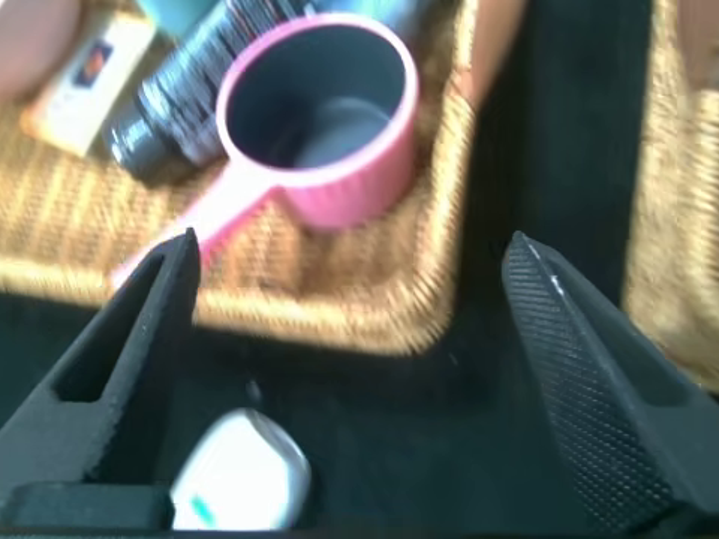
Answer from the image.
Euclidean the point at 219,72–the point at 149,171 (cm): 6.1
range the point at 44,29 to the point at 655,117 (cm): 33.1
the point at 219,381 / the point at 682,485 distance (cm): 21.5
the point at 149,171 z-depth (cm): 24.2
the point at 219,72 depth estimate (cm): 23.5
